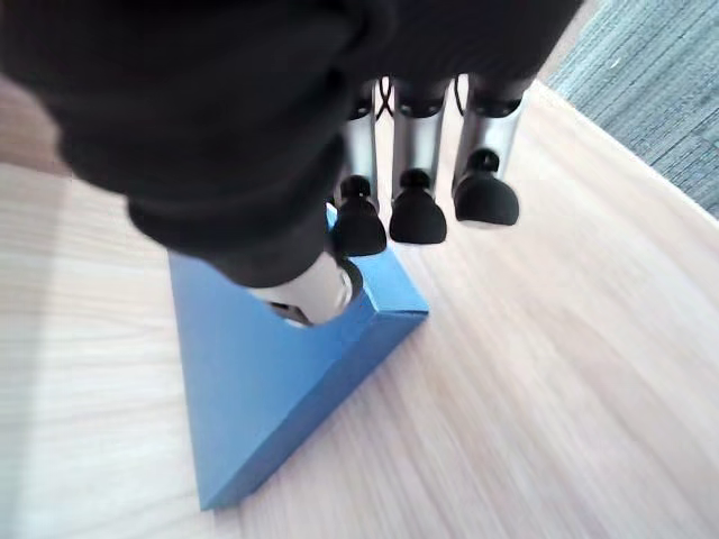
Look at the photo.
shallower of point (262, 54) and point (360, 311): point (262, 54)
distance from camera to point (411, 107) (inches): 4.8
point (507, 318) camera range (inches): 6.5
depth at point (527, 394) (inches): 5.9
closer to viewer point (707, 449) vs point (571, 340): point (707, 449)
